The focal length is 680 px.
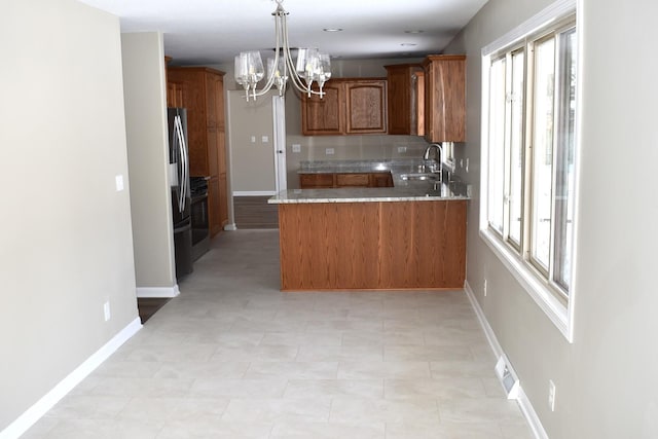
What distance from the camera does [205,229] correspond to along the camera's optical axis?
8.25 metres

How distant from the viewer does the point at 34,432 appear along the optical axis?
3.46 meters

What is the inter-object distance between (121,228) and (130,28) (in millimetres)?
1786

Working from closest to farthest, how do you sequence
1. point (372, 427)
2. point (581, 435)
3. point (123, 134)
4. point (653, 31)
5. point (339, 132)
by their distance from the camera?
point (653, 31)
point (581, 435)
point (372, 427)
point (123, 134)
point (339, 132)

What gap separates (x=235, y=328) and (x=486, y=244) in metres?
2.00

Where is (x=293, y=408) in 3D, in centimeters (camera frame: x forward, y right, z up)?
(371, -19, -104)

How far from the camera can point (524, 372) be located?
359 centimetres

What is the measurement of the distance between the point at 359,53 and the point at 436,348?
16.9 feet

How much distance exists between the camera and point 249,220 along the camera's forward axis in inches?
416

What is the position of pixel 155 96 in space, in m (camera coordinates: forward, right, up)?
(5.86, -1.50, 1.07)

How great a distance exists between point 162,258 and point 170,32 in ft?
6.65

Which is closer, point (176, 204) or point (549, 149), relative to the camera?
point (549, 149)

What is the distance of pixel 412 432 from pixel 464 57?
12.2ft

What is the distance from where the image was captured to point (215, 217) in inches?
367

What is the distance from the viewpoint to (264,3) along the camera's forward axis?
4.65 m

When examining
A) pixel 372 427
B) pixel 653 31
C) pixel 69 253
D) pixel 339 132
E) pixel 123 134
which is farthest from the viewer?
pixel 339 132

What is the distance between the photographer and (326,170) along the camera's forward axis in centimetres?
977

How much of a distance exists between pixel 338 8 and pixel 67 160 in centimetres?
224

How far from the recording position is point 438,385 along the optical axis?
3.98 m

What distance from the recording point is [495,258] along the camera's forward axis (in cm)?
464

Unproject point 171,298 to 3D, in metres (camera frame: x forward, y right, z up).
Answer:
(6.13, -1.43, -0.72)

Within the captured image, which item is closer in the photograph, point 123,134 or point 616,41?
point 616,41
